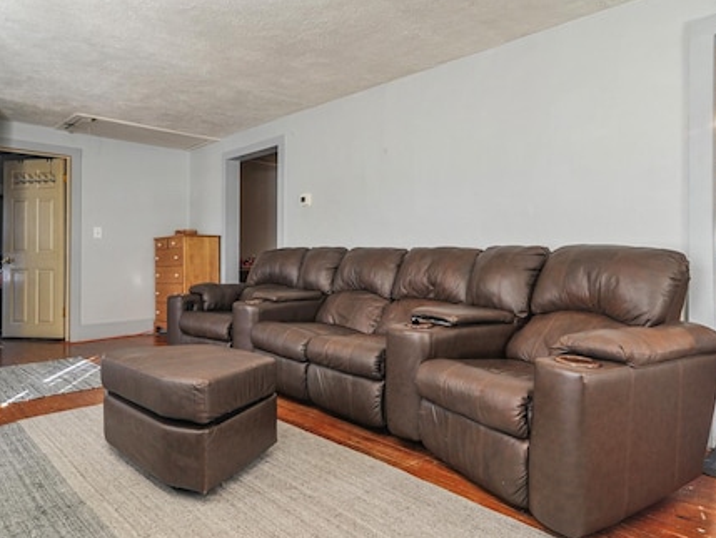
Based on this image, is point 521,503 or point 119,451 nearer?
point 521,503

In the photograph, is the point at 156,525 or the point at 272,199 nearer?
the point at 156,525

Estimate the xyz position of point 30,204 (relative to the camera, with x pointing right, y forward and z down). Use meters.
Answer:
(-3.85, 5.64, -0.76)

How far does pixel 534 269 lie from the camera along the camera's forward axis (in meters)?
2.75

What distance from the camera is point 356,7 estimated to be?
2683 millimetres

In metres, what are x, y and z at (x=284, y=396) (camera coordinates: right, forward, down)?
(-0.50, 3.36, 0.85)

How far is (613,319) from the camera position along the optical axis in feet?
7.63

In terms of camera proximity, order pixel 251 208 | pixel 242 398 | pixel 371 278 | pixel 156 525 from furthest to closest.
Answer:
1. pixel 251 208
2. pixel 371 278
3. pixel 242 398
4. pixel 156 525

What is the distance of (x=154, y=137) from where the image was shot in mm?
5766

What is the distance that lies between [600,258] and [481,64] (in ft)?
5.41

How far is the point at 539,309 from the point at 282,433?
150 cm

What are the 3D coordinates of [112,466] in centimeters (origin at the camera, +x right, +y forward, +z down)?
(-109, 221, 88)

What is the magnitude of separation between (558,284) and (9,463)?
2.74m

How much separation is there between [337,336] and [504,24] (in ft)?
6.90

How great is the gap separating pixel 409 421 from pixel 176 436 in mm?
1092

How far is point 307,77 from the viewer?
3.84 meters

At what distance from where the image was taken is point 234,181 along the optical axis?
5966mm

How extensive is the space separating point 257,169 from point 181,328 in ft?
12.8

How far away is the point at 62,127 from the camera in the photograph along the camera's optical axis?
5.23 m

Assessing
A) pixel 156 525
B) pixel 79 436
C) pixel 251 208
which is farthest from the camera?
pixel 251 208

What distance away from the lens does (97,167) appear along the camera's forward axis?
18.5ft

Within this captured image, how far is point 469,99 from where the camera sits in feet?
11.3

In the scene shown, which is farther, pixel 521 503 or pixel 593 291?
pixel 593 291
